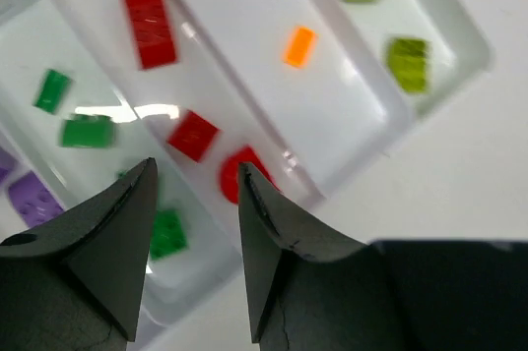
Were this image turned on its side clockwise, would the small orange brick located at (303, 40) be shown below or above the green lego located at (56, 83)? below
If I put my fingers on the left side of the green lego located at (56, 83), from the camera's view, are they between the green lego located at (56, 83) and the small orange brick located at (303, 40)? no
